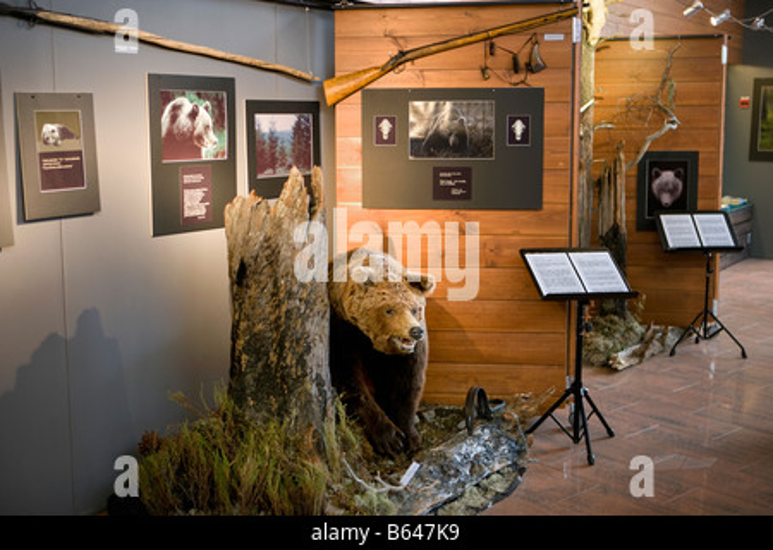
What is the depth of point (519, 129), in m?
5.719
